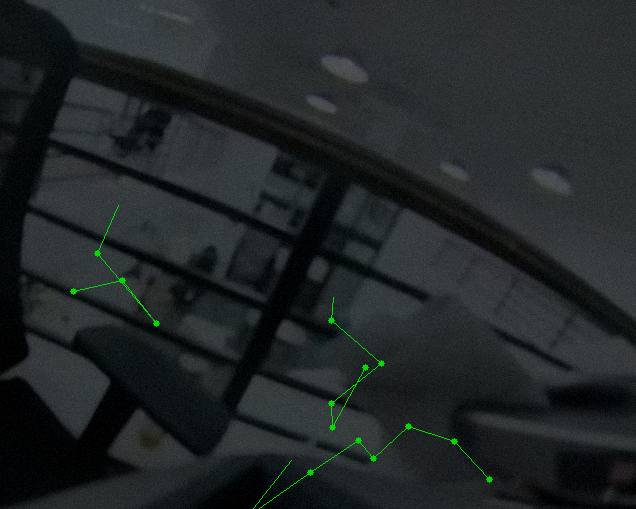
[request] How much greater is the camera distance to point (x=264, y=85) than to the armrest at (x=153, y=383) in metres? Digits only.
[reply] 5.38
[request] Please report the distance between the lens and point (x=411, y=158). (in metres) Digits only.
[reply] 6.10
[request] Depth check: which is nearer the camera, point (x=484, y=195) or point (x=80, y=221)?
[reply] point (x=80, y=221)
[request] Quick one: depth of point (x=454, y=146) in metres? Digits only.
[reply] 5.73
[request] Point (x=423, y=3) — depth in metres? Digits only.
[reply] 3.40
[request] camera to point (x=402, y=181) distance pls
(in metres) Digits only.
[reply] 0.75
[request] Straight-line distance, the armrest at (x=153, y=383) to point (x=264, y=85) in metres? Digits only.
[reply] 6.24
